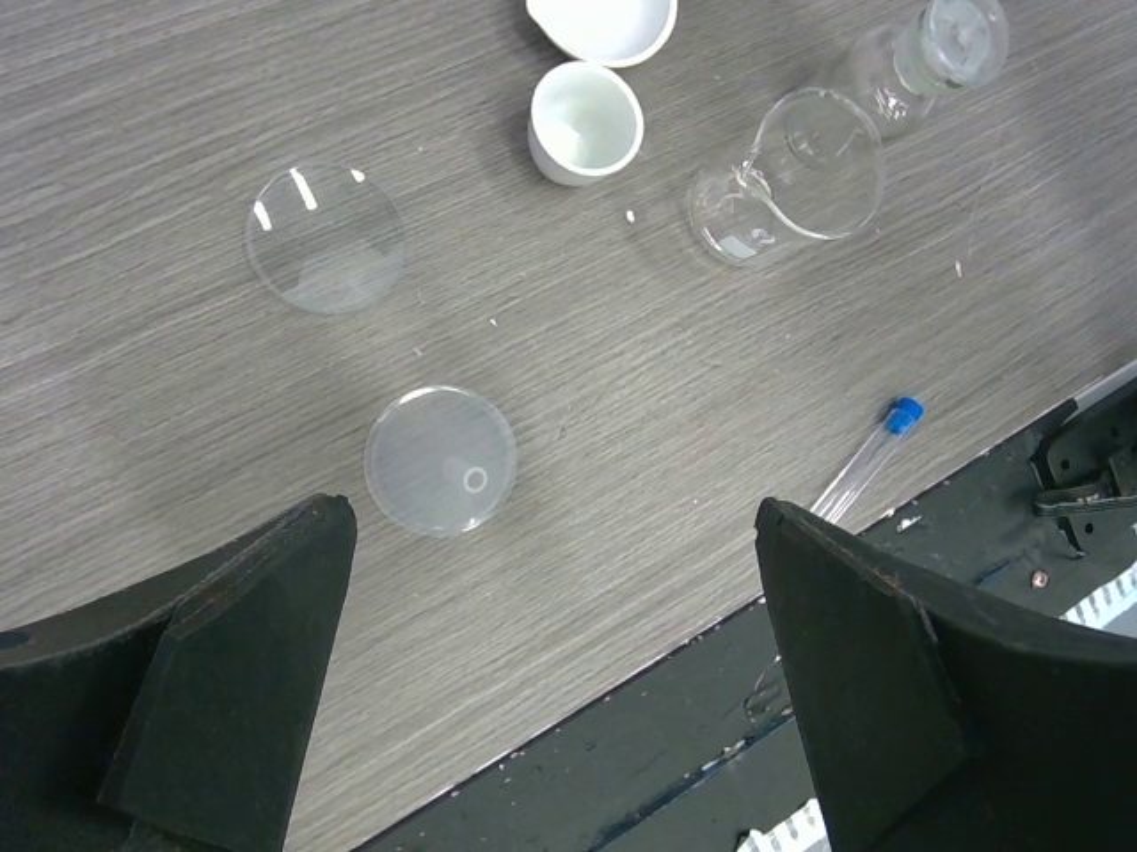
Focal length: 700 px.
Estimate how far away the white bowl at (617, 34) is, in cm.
30.5
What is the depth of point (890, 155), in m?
0.355
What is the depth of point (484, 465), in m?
0.301
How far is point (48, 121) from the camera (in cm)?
25.5
